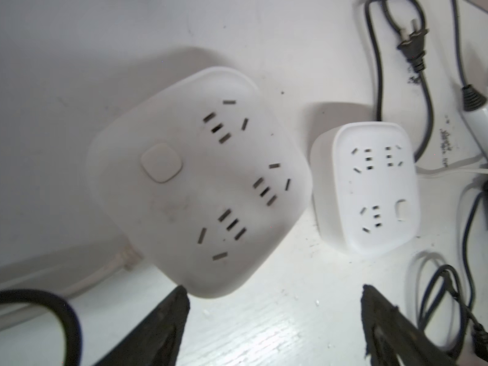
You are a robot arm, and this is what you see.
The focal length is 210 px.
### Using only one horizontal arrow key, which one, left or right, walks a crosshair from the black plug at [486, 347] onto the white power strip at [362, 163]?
left

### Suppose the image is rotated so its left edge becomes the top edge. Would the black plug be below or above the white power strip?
below

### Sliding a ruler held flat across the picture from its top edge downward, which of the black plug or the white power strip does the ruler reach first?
the white power strip

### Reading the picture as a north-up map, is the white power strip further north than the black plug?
yes

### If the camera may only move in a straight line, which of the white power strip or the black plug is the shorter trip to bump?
the white power strip

